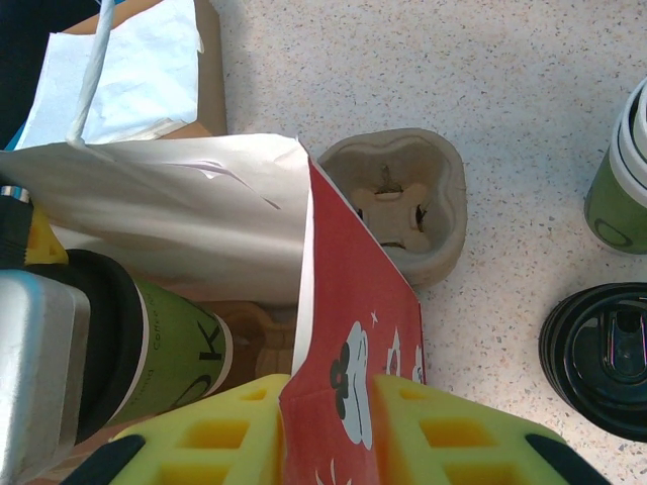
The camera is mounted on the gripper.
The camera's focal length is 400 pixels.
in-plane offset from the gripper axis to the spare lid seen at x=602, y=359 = Right 16.9 centimetres / down 9.7 centimetres.
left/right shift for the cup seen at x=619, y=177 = Right 16.1 centimetres.
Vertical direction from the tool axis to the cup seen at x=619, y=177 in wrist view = Up.
